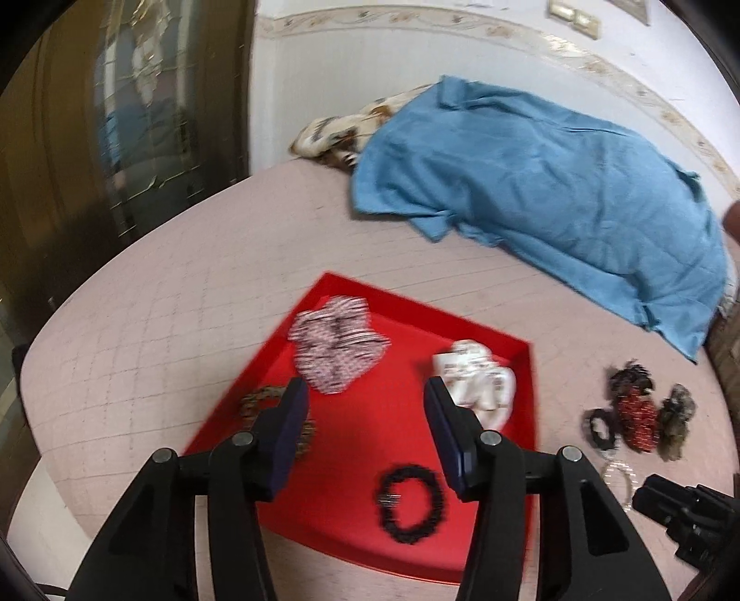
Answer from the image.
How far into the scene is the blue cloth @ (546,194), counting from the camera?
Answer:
42.3 centimeters
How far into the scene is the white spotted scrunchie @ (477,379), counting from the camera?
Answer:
20.2 centimeters
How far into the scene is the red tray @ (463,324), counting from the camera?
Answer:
27.8 centimeters
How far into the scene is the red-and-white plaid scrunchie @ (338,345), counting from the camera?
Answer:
23.8 centimeters
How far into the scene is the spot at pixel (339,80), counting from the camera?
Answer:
71.3 centimeters
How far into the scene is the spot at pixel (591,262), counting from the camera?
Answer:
43.6 centimeters
